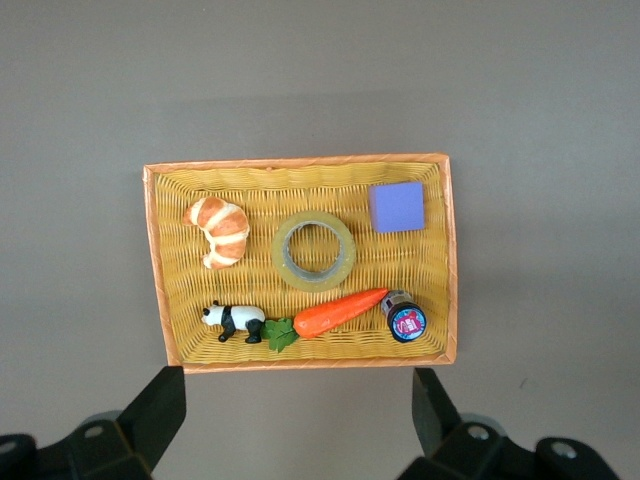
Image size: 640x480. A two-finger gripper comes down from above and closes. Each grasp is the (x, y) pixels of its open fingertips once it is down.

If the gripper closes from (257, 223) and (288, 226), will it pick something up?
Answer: No

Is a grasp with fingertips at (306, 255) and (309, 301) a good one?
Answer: Yes

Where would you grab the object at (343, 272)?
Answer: [[266, 244], [297, 247]]

